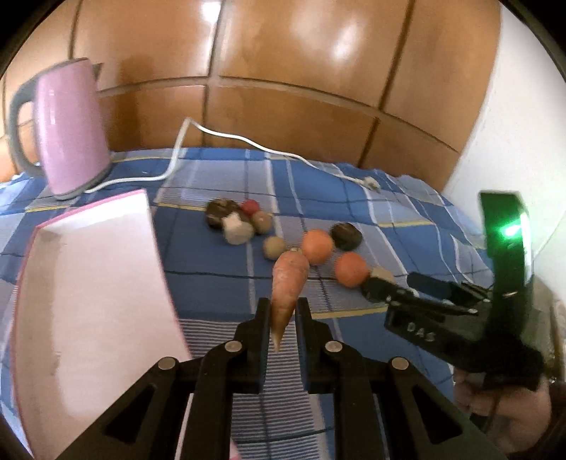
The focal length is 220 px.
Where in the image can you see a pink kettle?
(68, 127)

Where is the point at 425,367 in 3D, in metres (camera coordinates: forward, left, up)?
(0.167, -0.154, -0.130)

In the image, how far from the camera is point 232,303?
19.2cm

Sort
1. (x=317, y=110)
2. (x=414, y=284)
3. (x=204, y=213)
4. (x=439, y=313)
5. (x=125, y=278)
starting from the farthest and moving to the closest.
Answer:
1. (x=317, y=110)
2. (x=204, y=213)
3. (x=414, y=284)
4. (x=125, y=278)
5. (x=439, y=313)

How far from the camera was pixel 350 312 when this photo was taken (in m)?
0.210

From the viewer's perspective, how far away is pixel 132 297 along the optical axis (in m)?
0.161

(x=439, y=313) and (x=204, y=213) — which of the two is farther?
(x=204, y=213)

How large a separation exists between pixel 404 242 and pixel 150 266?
367mm

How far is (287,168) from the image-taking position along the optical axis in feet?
1.244

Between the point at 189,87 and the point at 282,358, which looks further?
the point at 189,87

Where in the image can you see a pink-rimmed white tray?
(92, 304)

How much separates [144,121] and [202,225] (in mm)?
332

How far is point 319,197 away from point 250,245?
0.544 ft

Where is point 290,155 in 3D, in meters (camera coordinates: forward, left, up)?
(0.413, -0.018, 0.184)

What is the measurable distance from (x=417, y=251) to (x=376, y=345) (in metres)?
0.208

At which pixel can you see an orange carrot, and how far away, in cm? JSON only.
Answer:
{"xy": [288, 287], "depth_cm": 11.8}

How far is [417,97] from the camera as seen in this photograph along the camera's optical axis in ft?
1.213

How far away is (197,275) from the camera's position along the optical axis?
203 mm

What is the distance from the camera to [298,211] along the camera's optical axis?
31.7cm

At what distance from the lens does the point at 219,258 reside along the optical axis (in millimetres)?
226
